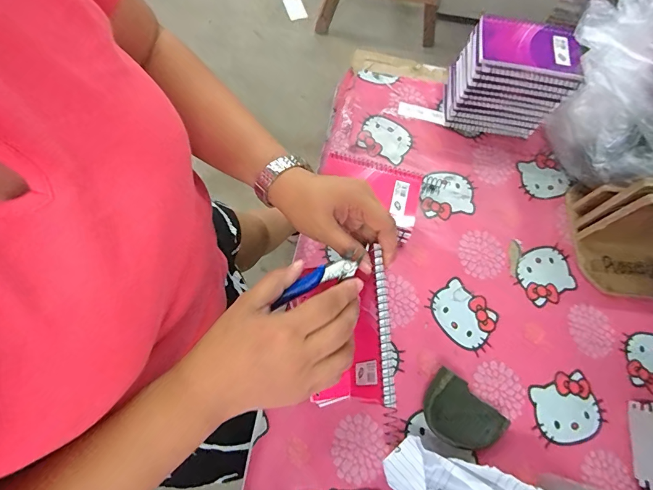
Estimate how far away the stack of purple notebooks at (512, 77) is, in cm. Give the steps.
Opposite edges: (447, 80), (581, 79)
Real span ≈ 19.5 cm
Apparent span = √((581 − 447)² + (80 − 79)²) = 134 px
Focal length ≈ 370 px
Depth = focal length × real span ÷ apparent span = 370 × 19.5 ÷ 134 = 53.8 cm
